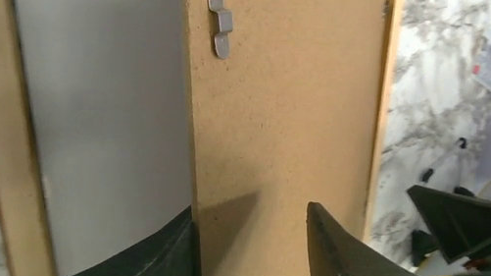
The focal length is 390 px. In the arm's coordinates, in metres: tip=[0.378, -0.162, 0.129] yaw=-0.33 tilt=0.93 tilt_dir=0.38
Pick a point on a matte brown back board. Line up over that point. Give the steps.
Matte brown back board: pixel (281, 118)
Spot straight below the gripper: (240, 202)
Error right in the picture: about 0.040 m
Error up in the picture: about 0.026 m
Picture right, in the arm's axes = (cos(yaw), sin(yaw)) = (cos(-0.33), sin(-0.33)) = (0.946, -0.324)
Picture up, in the arm's axes = (-sin(yaw), cos(yaw)) = (0.324, 0.946)
Move = error right * picture right + error up * picture up = 0.040 * (0.946, -0.324) + 0.026 * (0.324, 0.946) = (0.046, 0.012) m
New position = tip + move = (0.378, -0.162) + (0.046, 0.012) = (0.424, -0.150) m
Length of the move = sqrt(0.046^2 + 0.012^2) = 0.048 m
Lined up before moving (within 0.02 m)? 0.048 >= 0.02, so no
